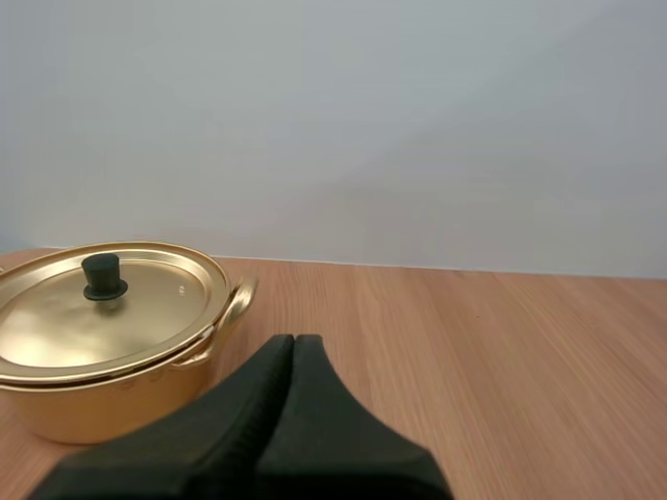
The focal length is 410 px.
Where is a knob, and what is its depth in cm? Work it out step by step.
Position in the image: (105, 283)
Endpoints: (103, 253), (106, 299)
Size in pixels = √((106 − 103)² + (299 − 253)²) = 46 px
Physical size ≈ 3.1 cm
Distance = focal length × physical size / size in pixels = 410 × 3.1 / 46 = 27.6 cm
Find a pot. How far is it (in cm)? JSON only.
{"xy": [115, 328], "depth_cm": 24.7}
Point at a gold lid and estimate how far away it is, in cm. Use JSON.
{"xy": [64, 335], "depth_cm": 23.8}
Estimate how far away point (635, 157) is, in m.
0.471
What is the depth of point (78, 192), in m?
0.450
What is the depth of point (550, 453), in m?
0.280
